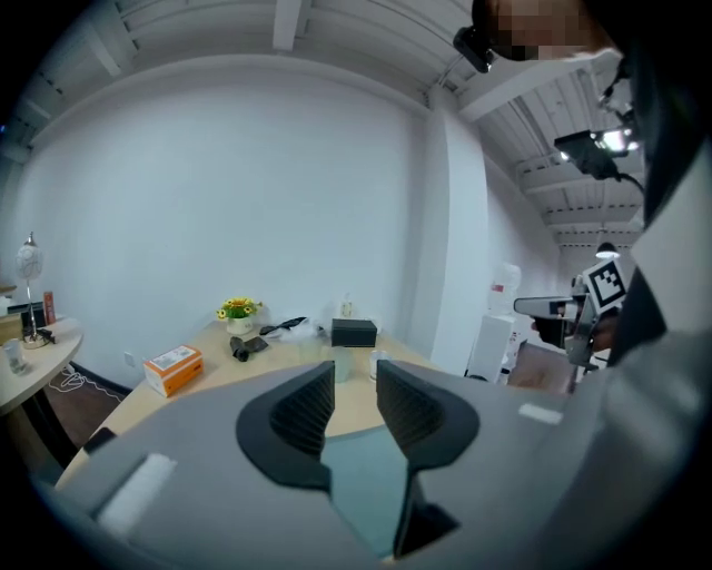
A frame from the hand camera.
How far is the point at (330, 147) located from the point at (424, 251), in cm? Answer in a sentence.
The actual distance between the point at (330, 147) and the point at (424, 251) is close to 95.2 centimeters.
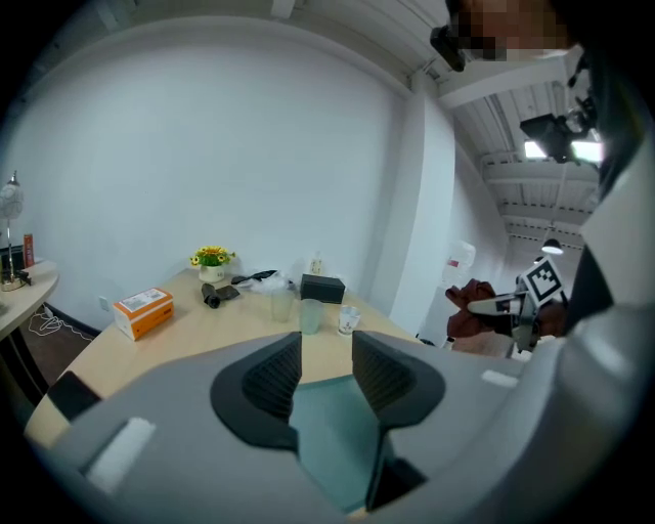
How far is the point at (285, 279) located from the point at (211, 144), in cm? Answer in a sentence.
The actual distance between the point at (285, 279) and the point at (211, 144) is close to 85.9 centimeters.
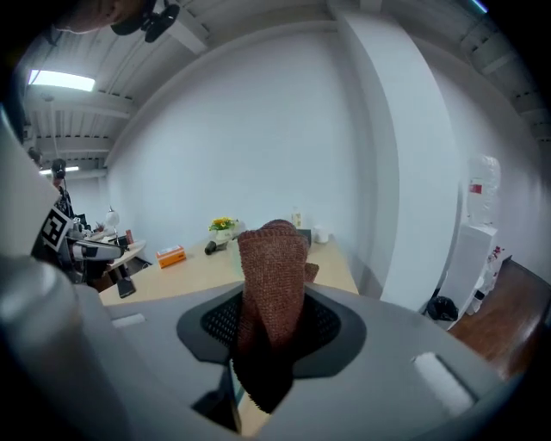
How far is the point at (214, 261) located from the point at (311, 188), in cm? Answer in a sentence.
The actual distance between the point at (214, 261) and the point at (311, 188) is close to 75.3 centimeters.
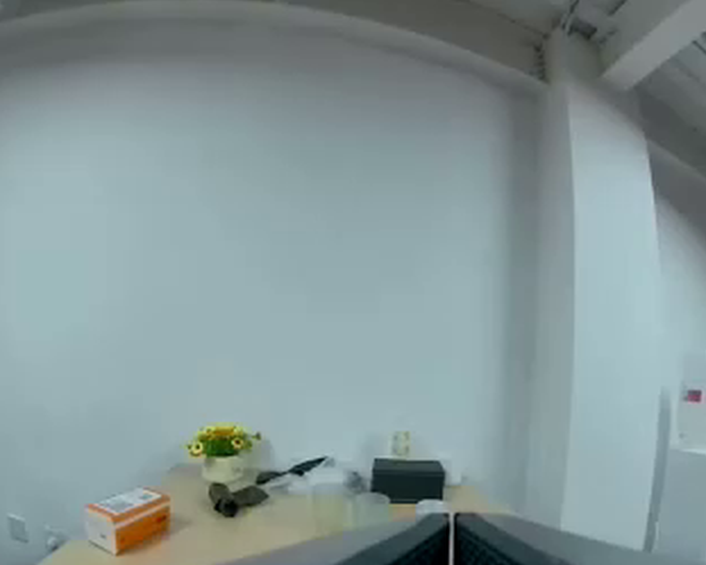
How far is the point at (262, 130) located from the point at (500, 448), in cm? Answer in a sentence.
The actual distance between the point at (262, 130) and the point at (500, 448) is close to 156.1 centimeters.
